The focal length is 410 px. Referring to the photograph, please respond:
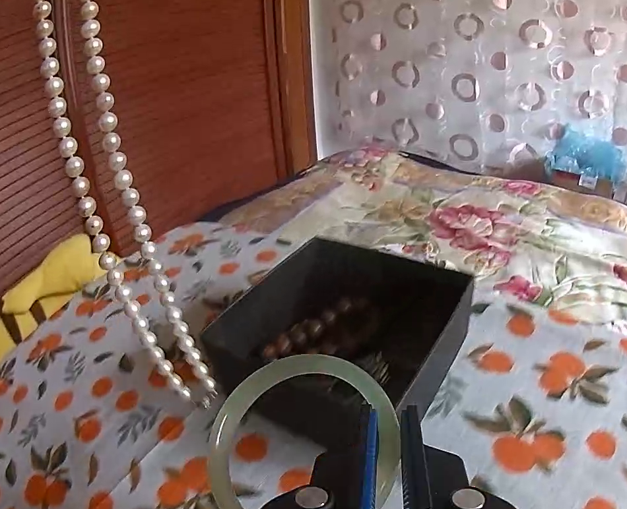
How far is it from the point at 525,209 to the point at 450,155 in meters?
1.01

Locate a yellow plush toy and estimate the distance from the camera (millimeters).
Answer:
(48, 282), 605 millimeters

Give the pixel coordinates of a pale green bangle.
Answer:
(232, 414)

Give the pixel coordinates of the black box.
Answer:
(437,329)

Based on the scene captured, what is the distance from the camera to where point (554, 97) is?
157.8cm

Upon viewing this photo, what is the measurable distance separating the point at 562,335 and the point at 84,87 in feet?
3.25

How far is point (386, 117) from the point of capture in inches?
83.69

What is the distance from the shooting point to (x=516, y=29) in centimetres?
152.0

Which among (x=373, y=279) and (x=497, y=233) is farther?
(x=497, y=233)

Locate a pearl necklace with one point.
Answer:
(105, 104)

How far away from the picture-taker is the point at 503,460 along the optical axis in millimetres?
188

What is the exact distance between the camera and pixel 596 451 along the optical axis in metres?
0.17

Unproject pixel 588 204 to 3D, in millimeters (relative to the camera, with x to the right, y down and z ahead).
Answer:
(836, -188, 1053)

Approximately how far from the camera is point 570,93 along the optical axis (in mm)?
1526

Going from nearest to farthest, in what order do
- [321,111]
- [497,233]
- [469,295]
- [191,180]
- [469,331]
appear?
1. [469,295]
2. [469,331]
3. [497,233]
4. [191,180]
5. [321,111]

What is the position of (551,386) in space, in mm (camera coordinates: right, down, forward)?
(156, 85, 225)

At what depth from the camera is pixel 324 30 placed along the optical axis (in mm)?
2072

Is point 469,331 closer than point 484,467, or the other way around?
point 484,467

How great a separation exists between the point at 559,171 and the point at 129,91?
168.9 cm

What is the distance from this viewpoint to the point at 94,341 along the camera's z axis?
0.34m

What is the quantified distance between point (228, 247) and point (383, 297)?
216 millimetres
